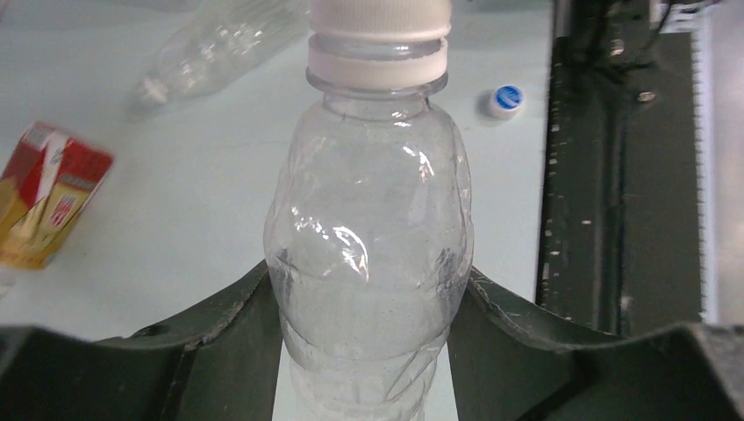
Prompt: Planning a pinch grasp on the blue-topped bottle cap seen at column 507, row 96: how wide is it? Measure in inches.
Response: 1.2in

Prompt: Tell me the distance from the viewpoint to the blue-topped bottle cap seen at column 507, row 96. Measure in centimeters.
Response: 35.1cm

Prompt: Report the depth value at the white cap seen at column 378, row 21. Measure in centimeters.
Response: 7.1cm

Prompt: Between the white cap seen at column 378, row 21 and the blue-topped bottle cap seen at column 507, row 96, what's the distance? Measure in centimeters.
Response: 31.4cm

